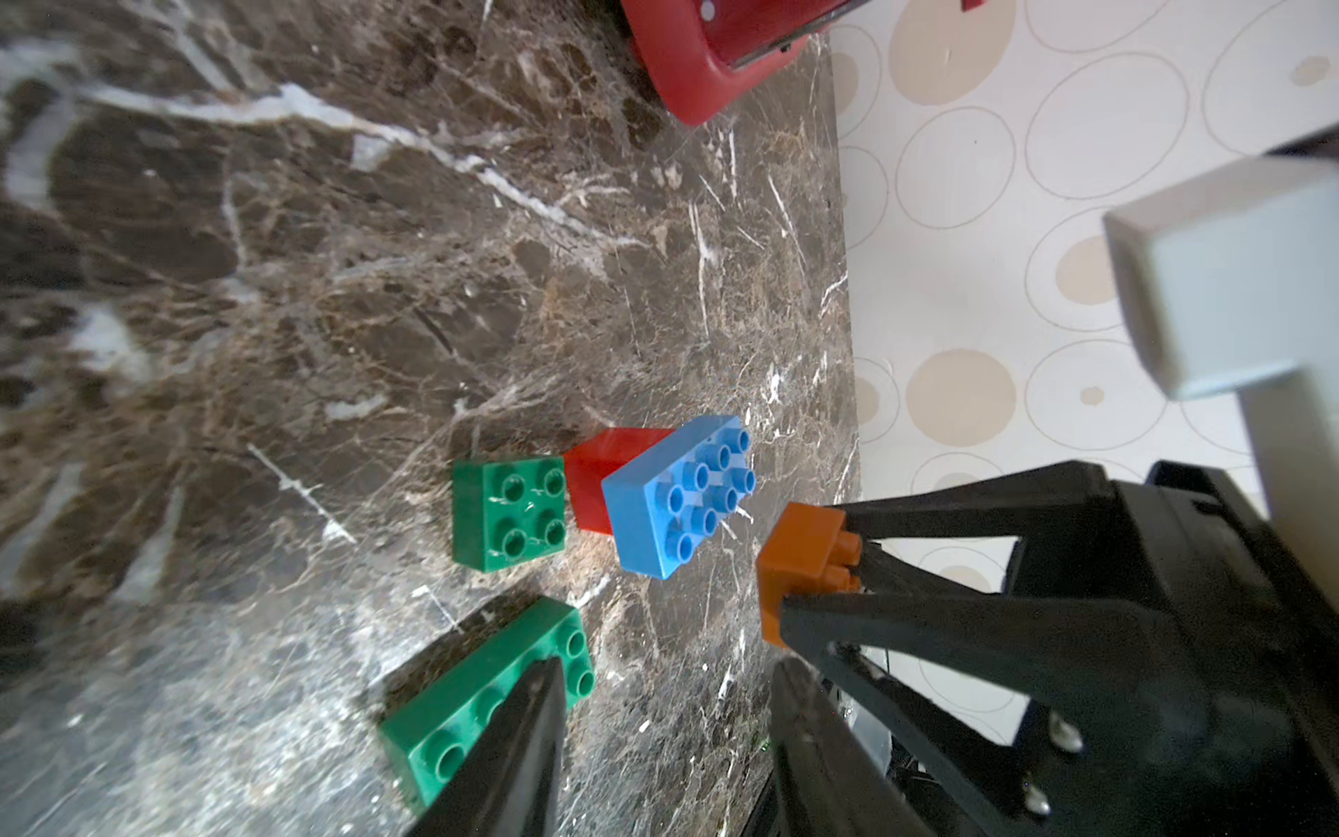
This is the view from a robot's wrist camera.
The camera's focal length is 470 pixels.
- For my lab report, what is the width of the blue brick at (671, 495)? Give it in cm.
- about 3.5 centimeters
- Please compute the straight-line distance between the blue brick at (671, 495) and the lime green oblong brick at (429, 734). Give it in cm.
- about 9.3 centimeters
